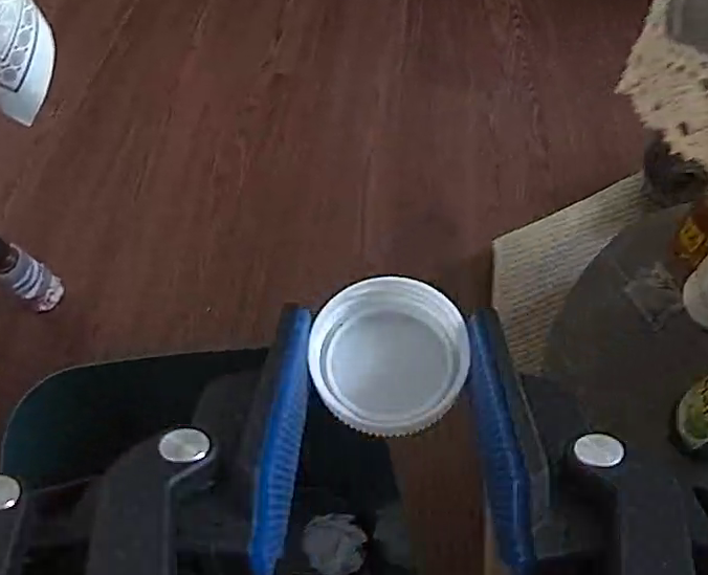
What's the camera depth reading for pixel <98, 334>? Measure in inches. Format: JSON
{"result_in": 26.9}
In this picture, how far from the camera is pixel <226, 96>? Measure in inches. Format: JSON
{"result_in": 34.0}
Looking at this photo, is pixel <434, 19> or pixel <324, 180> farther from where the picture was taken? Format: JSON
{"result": "pixel <434, 19>"}
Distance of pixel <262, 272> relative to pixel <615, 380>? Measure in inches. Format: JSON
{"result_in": 15.7}
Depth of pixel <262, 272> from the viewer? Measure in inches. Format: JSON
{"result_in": 28.5}
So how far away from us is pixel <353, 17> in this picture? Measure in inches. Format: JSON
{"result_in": 37.6}
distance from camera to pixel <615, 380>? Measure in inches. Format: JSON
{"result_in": 19.9}
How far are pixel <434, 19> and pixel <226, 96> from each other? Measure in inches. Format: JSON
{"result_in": 14.0}
